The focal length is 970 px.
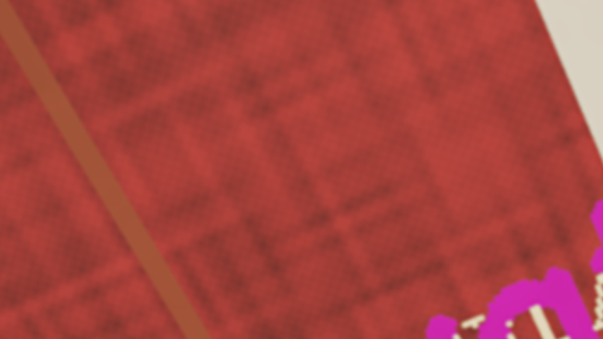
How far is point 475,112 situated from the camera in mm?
126

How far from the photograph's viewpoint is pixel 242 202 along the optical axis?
0.133m

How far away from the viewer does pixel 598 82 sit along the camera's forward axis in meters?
0.123

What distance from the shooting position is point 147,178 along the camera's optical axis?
0.133 m

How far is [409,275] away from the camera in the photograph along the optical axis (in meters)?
0.134

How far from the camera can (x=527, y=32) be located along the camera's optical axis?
12.2cm

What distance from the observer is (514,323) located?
0.443ft

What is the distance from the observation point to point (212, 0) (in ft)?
0.408

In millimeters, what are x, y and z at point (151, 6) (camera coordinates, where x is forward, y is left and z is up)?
(125, 19, 21)

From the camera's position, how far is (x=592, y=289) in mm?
132

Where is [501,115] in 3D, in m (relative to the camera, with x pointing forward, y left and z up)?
(0.126, -0.026, 0.007)
